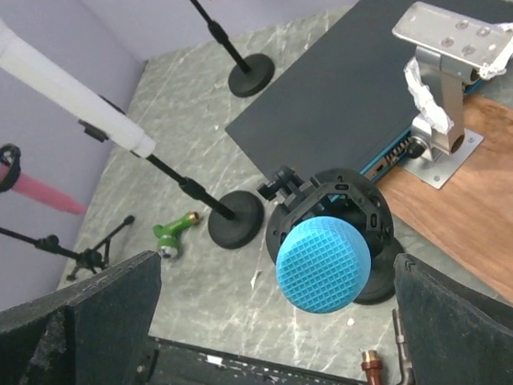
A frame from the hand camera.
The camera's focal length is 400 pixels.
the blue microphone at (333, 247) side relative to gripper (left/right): Right
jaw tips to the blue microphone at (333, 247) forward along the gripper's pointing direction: 0.013 m
